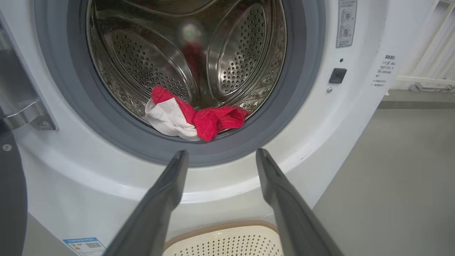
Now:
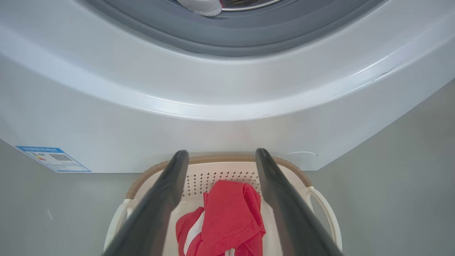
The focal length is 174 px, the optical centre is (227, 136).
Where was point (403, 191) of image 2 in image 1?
[396, 229]
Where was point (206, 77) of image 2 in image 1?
[216, 173]
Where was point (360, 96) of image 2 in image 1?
[311, 169]
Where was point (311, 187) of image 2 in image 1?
hidden
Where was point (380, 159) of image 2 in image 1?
[366, 204]
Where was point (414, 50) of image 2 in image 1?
[328, 143]
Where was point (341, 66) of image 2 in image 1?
[293, 156]
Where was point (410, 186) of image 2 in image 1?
[401, 223]
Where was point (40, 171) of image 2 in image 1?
out of view
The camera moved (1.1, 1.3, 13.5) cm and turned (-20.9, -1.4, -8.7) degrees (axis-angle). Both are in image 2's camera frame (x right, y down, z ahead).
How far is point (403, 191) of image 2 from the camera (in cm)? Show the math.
In image 1: (396, 229)
Lens distortion: too large to triangulate
Depth by eye ≈ 53.4 cm
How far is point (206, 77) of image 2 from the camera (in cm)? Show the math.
In image 1: (216, 173)
Lens distortion: small
With the camera's turn undone = (216, 173) rotated by (20.9, 1.4, 8.7) degrees = (220, 107)
Shift in y = 107 - 77 = 30 px
Pixels from centre = 107 - 136 = -29 px
Depth = (focal length * move down - pixels from centre * move ahead) / shift = (174 * 1.3 - (-29) * 13.5) / 30 = (226.2 - (-391.5)) / 30 = 617.7 / 30 = 20.6 cm
